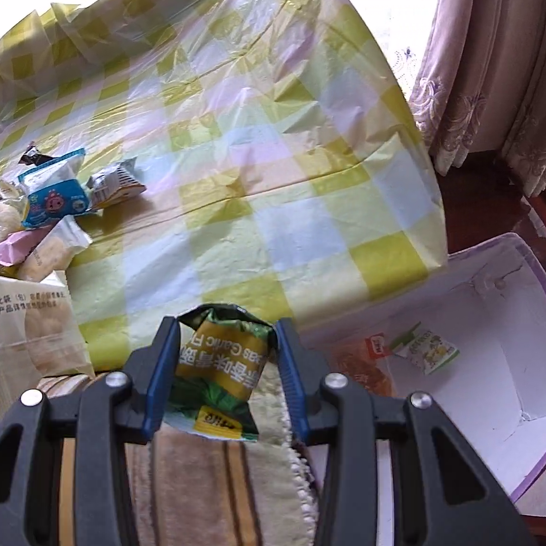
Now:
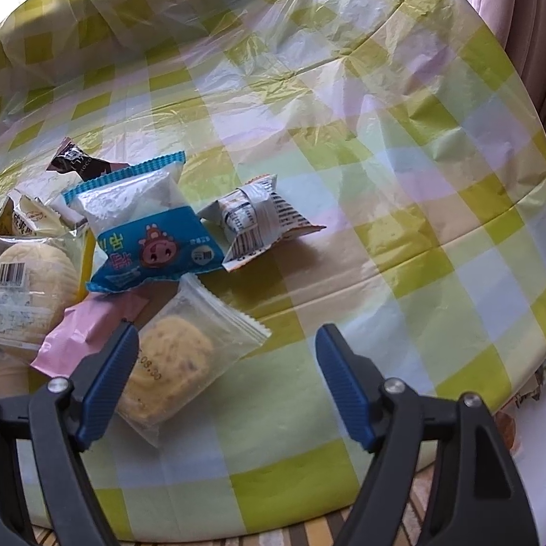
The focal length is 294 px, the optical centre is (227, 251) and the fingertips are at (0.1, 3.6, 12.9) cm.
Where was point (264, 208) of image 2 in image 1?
[111, 176]
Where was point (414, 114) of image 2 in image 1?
[278, 97]
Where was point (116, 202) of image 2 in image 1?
[39, 179]
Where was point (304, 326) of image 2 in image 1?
[124, 245]
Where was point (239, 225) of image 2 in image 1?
[96, 187]
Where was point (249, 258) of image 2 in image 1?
[104, 207]
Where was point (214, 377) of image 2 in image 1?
[65, 266]
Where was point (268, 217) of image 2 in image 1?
[113, 182]
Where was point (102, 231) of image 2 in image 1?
[29, 194]
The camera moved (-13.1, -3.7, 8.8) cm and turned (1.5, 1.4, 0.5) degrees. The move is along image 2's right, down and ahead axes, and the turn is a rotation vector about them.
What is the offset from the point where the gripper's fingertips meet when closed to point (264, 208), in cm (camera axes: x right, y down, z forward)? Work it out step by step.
Same point in image 1: (111, 176)
Lens distortion: too large to triangulate
Depth ≈ 15.5 cm
Right of the camera = (x - centre x) · depth / focal length = (264 - 227) · 15.5 / 294 = 2.0 cm
Down from the camera = (y - centre y) · depth / focal length = (208 - 251) · 15.5 / 294 = -2.3 cm
Offset = (right, down, depth) - fingertips = (2.0, -2.3, 15.5) - (0.1, 3.6, 12.9) = (1.9, -5.9, 2.6) cm
Is that point where the fingertips would close? no
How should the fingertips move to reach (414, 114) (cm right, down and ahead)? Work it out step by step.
Same point in image 1: (278, 97)
Lens distortion: too large to triangulate
Depth ≈ 21.8 cm
Right of the camera ≈ 18.0 cm
Down from the camera ≈ -13.3 cm
Offset = (right, down, depth) - fingertips = (18.0, -13.3, 21.8) - (0.1, 3.6, 12.9) = (17.9, -16.9, 8.9) cm
Is that point where the fingertips would close? no
